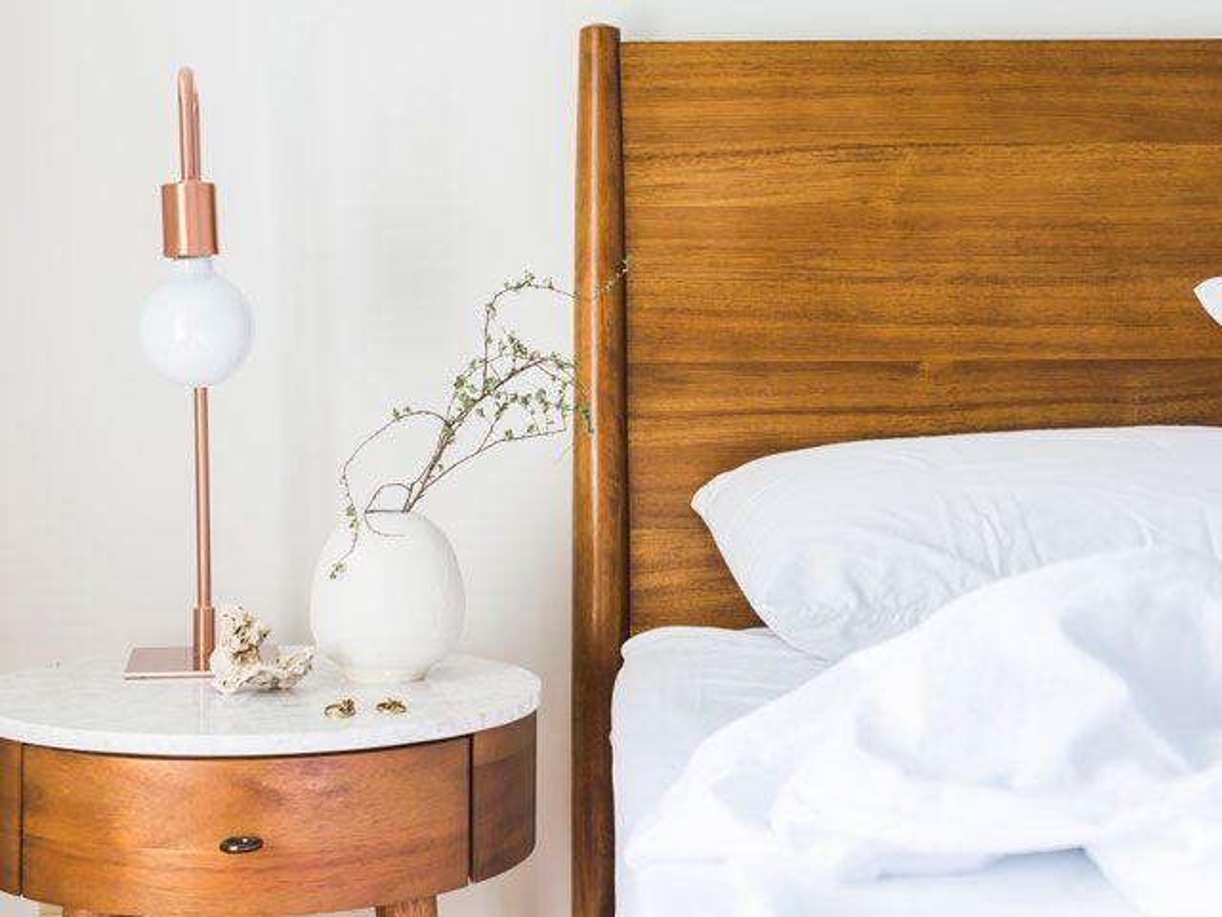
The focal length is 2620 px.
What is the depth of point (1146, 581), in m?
1.63
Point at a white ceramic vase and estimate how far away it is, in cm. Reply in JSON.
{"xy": [388, 598], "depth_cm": 222.9}
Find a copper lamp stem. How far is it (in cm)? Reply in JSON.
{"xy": [203, 541], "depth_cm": 233.7}
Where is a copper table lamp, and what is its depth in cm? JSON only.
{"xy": [193, 360], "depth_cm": 229.7}
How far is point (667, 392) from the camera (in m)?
2.48
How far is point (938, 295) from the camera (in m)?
2.50
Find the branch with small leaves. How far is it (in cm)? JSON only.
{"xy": [484, 407], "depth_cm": 257.1}
